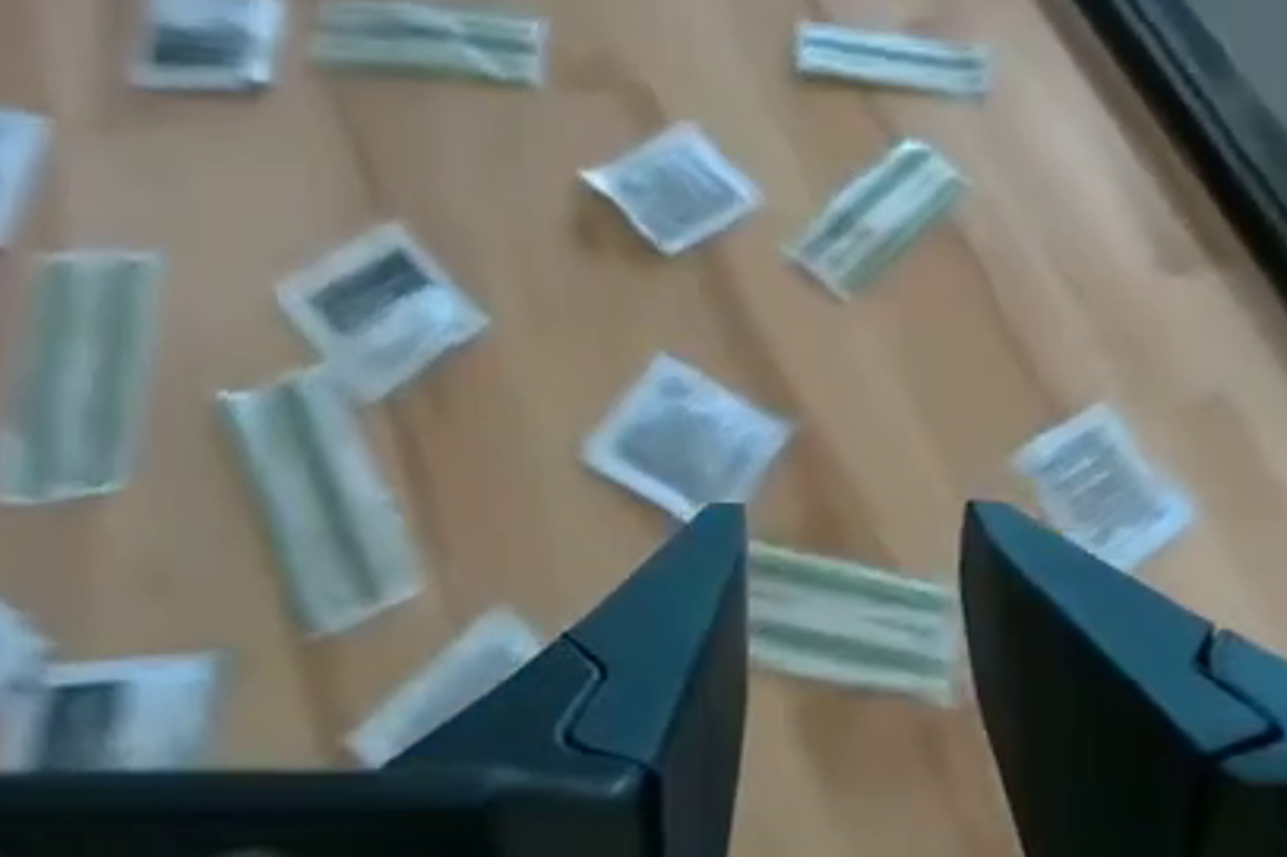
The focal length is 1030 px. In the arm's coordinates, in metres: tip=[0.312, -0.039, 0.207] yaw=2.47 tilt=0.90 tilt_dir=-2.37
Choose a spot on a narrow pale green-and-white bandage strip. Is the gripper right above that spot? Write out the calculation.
Narrow pale green-and-white bandage strip: pixel (324, 498)
Going straight down, the gripper lands at: (701, 823)
Error right in the picture: about -0.123 m
Error up in the picture: about 0.091 m
Picture right, in the arm's axes = (cos(yaw), sin(yaw)) = (cos(2.47), sin(2.47)) = (-0.783, 0.622)
Picture up, in the arm's axes = (-sin(yaw), cos(yaw)) = (-0.622, -0.783)
Move = error right * picture right + error up * picture up = -0.123 * (-0.783, 0.622) + 0.091 * (-0.622, -0.783) = (0.040, -0.148) m
Target = tip + move = (0.312, -0.039) + (0.040, -0.148) = (0.352, -0.187) m
Distance to move = sqrt(0.040^2 + (-0.148)^2) = 0.153 m
Lined up (within 0.02 m)? 0.153 >= 0.02, so no
